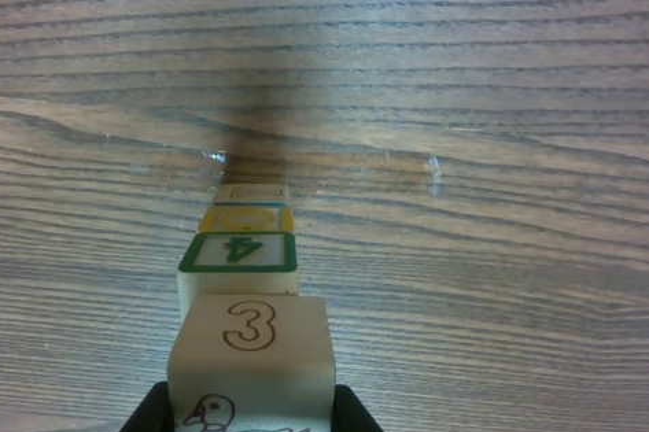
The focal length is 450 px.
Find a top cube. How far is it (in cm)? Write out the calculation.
Pixel: (238, 194)
Edge pixels: (216, 194), (288, 194)
Span in pixels = 288 - 216 = 72 px
Real span ≈ 2.8 cm
Depth = focal length * real span / span in pixels = 450 * 2.8 / 72 = 17.5 cm
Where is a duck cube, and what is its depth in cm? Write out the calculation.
Pixel: (250, 370)
Edge pixels: (168, 387), (332, 392)
Span in pixels = sqrt((332 - 168)^2 + (392 - 387)^2) = 164 px
Real span ≈ 2.8 cm
Depth = focal length * real span / span in pixels = 450 * 2.8 / 164 = 7.7 cm
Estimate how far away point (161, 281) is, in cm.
20.7
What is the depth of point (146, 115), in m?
0.181
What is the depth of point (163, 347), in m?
0.220
